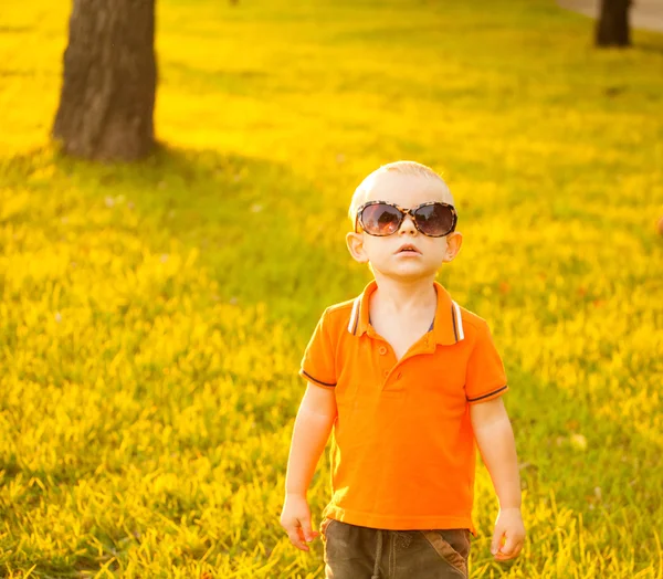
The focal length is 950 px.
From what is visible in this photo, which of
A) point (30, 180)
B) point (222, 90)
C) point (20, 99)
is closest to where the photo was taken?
point (30, 180)

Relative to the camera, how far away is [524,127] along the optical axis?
40.3ft

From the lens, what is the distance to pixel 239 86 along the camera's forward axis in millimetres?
15352

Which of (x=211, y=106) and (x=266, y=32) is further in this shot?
(x=266, y=32)

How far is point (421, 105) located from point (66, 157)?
690 cm

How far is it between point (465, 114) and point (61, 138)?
659 cm

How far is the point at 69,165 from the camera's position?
8.12 m

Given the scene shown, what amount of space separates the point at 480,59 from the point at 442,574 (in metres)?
18.1

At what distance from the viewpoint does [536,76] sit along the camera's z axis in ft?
55.8

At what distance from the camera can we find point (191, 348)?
4.93m

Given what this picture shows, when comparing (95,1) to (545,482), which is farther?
(95,1)

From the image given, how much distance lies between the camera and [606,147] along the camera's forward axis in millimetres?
11117

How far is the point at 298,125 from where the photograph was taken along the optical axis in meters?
11.9

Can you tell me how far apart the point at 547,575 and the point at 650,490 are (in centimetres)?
88

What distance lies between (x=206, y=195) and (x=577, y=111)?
7.55 metres

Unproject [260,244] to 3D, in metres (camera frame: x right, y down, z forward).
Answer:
(-0.51, -0.32, 6.74)

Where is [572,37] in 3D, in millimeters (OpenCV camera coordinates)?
(5908, -6179, 23219)

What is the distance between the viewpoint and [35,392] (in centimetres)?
434

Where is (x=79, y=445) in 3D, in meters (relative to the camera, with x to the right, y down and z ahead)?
(-1.05, 0.65, 3.93)

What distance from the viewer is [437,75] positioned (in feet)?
55.9

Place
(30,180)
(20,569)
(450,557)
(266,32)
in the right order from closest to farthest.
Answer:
1. (450,557)
2. (20,569)
3. (30,180)
4. (266,32)

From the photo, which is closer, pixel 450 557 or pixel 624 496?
pixel 450 557

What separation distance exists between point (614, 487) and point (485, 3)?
29.8 metres
